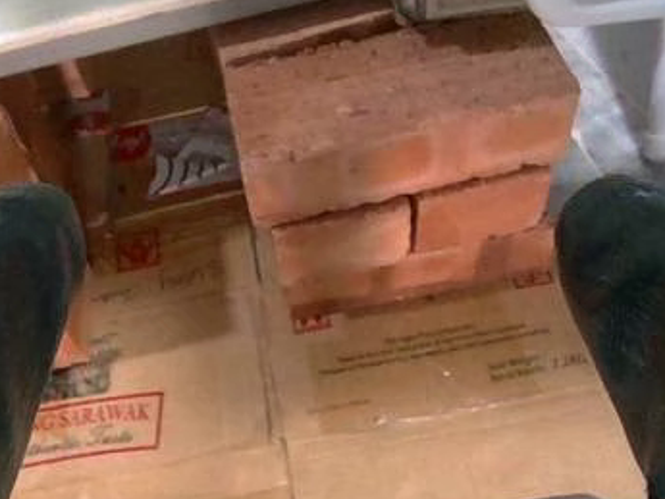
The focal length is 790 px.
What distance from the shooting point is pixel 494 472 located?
0.564 m

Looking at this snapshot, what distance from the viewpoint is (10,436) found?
7.8cm

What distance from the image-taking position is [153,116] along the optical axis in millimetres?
782

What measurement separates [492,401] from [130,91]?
480 mm

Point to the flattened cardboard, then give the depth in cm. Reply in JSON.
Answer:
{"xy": [234, 432], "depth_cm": 59.3}

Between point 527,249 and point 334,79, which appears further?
point 527,249

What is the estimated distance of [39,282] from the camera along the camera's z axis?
0.083m

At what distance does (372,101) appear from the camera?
48.7 cm

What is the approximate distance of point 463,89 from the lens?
0.486m

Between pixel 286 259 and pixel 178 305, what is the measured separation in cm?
14.9

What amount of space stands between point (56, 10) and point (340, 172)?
0.692ft

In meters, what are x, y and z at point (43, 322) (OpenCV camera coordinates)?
(-0.032, 0.008, 0.086)

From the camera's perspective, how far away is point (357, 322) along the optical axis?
2.078 ft

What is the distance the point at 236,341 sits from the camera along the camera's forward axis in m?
0.633

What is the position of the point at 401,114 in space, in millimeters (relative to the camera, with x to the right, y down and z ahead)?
(42, -83, 480)

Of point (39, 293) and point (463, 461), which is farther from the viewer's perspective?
point (463, 461)

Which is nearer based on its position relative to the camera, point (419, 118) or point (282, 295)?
point (419, 118)

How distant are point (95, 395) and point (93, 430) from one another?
2.8 centimetres
